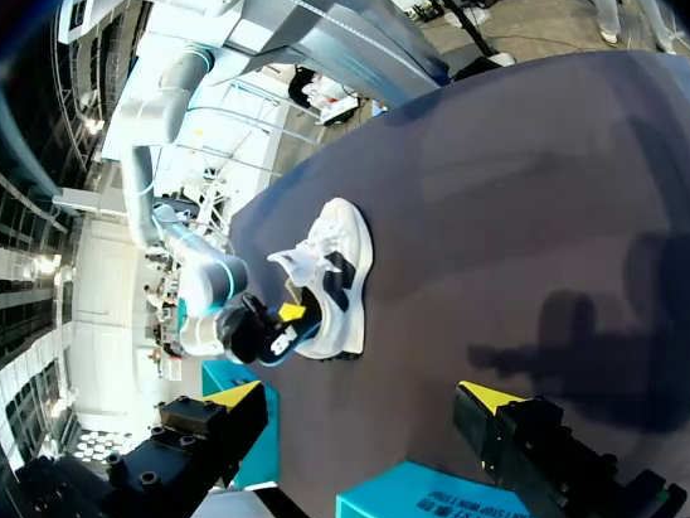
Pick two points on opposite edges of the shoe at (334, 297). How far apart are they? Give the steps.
Actual size ≈ 22.3 cm
Opposite edges: (312, 226), (352, 353)
Size in pixels = √((352 - 312)² + (353 - 226)²) = 133 px
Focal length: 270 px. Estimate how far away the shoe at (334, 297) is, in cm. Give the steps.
Depth = focal length · actual size / size in pixels = 270 · 22.3 / 133 = 45.3 cm
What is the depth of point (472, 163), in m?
0.337
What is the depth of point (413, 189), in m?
0.411
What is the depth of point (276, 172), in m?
2.766
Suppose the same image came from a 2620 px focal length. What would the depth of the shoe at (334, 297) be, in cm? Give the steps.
Depth = focal length · actual size / size in pixels = 2620 · 22.3 / 133 = 439.3 cm
